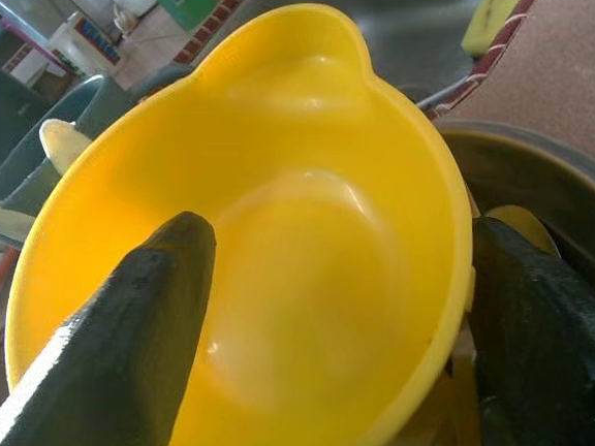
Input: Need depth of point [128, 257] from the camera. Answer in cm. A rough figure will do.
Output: Approximately 7 cm.
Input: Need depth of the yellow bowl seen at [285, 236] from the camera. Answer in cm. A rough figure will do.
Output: Approximately 14 cm.
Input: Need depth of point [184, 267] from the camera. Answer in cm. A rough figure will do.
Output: Approximately 8 cm.
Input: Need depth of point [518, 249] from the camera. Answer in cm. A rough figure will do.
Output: Approximately 8 cm.
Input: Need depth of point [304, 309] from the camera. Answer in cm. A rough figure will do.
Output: Approximately 13 cm.
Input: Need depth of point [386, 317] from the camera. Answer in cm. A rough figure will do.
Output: Approximately 11 cm.
